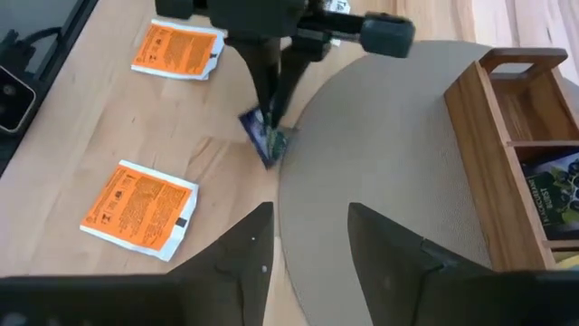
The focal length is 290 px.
The surface at [133, 206] and the round grey mat near [389, 172] sit about 8.7 in from each other.
The distance from the camera to the surface at [364, 39] is 7.3 in.
Looking through the camera, the surface at [377, 92] is about 11.7 in away.
From where the picture was taken, the surface at [294, 67] is about 8.5 in away.
The scene depth at the surface at [23, 18] is 11.8 in.
The distance between the lens and the surface at [227, 89] is 11.3 in.
The real-world distance between the surface at [23, 18] and the surface at [377, 92] is approximately 14.6 in.
